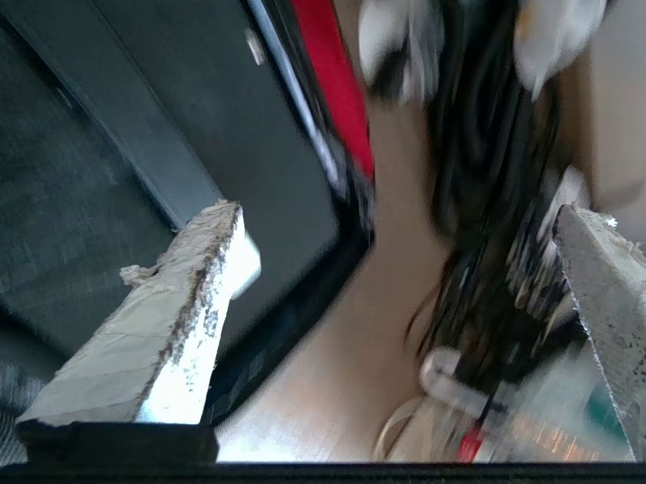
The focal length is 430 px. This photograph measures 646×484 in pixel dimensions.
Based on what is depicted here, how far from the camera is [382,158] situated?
0.515 metres

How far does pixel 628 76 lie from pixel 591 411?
0.558m

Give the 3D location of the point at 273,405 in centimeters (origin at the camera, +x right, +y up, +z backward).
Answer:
(-5.5, -18.8, -49.9)

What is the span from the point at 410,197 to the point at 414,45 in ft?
0.625

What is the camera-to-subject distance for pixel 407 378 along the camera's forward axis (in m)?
0.680

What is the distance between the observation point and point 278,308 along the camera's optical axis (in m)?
0.262

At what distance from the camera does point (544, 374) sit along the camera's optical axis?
1.966 feet

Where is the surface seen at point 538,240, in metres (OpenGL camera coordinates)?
(0.385, 0.002, -0.739)

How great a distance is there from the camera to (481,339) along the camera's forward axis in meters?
0.772

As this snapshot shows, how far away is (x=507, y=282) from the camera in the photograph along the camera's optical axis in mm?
762

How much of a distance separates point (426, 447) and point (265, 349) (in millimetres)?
634

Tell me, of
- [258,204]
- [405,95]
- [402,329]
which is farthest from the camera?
[402,329]

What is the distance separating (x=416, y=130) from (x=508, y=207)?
0.235 meters

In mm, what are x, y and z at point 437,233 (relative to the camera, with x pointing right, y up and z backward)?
(173, 12, -644)

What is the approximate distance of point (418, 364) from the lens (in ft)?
2.268

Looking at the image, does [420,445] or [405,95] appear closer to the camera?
[405,95]

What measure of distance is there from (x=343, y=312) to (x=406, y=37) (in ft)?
1.082

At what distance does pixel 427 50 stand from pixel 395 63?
0.158ft

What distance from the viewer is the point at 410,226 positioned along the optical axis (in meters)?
0.593

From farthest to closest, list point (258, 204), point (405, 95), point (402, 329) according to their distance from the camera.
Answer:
point (402, 329), point (405, 95), point (258, 204)

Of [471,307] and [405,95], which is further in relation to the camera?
[471,307]

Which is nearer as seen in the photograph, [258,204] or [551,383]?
[258,204]

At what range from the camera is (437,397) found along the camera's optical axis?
2.462 feet
